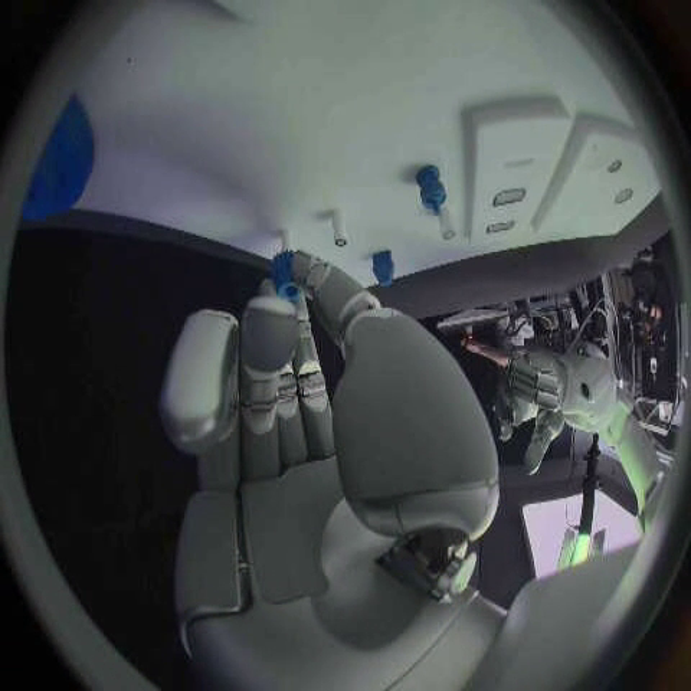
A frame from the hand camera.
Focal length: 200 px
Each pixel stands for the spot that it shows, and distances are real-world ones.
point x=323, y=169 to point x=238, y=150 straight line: 4.2 centimetres
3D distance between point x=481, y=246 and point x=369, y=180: 14.4 centimetres
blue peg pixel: x=429, y=182
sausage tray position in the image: Not in the image
